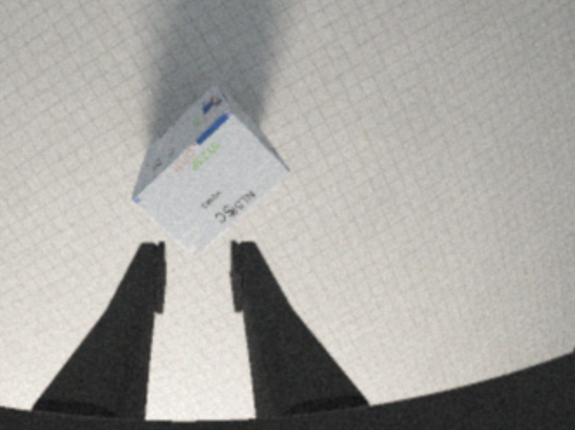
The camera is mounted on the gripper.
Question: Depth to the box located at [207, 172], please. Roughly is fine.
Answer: approximately 21 cm

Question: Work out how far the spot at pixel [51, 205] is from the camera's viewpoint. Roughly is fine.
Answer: approximately 29 cm

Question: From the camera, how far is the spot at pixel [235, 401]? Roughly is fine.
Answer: approximately 40 cm

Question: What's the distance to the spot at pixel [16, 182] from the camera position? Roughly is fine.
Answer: approximately 28 cm

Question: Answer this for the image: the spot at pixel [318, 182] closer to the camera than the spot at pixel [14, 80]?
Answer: nope

